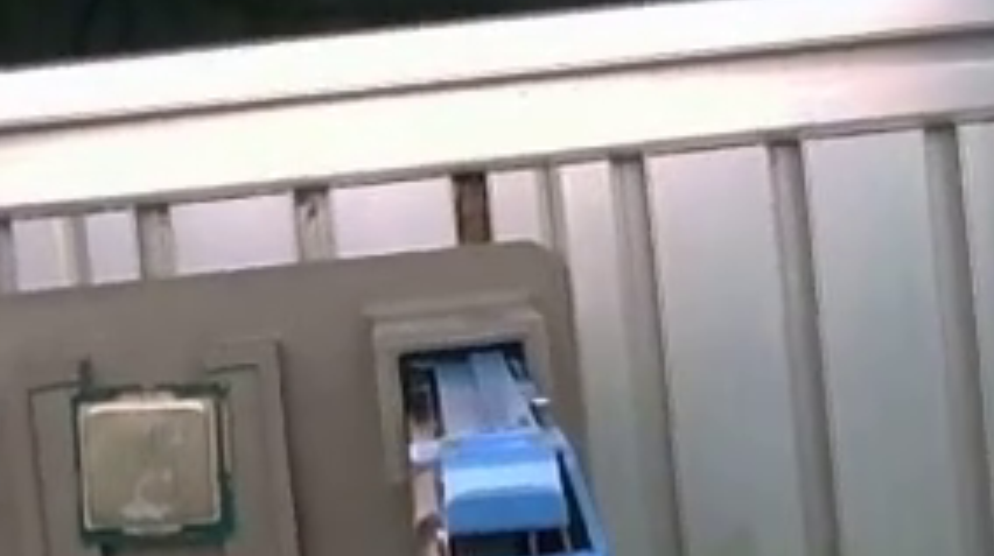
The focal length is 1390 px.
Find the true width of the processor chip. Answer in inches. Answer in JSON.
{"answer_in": 1.3}
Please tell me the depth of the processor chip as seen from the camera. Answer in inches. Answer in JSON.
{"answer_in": 12.8}
